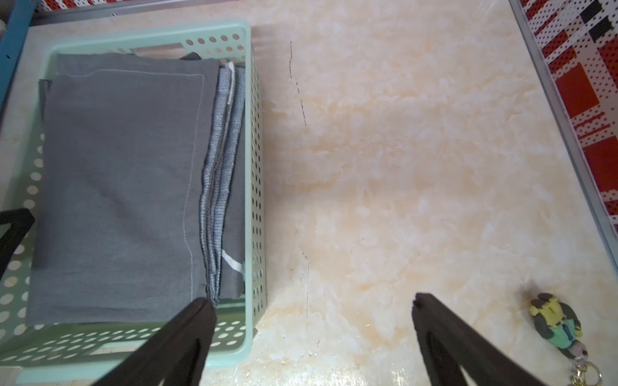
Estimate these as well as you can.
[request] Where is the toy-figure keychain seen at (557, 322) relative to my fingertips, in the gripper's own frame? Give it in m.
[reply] The fingertips will meet the toy-figure keychain seen at (557, 322) after a gripper-frame move of 0.256 metres to the right, 0.126 metres down and 0.083 metres forward.
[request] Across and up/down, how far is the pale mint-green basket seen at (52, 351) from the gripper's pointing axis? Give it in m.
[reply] It's 0.213 metres to the left and 0.103 metres down in the gripper's frame.
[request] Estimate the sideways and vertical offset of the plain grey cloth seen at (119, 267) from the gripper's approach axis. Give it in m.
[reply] The in-plane displacement from the gripper axis to the plain grey cloth seen at (119, 267) amounts to 0.174 metres to the left and 0.058 metres down.
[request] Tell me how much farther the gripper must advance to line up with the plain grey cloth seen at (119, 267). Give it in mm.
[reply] It's 83 millimetres.
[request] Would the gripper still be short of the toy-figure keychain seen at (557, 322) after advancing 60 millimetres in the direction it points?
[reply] yes
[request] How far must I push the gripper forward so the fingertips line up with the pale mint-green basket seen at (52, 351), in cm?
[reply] Roughly 4.1 centimetres.
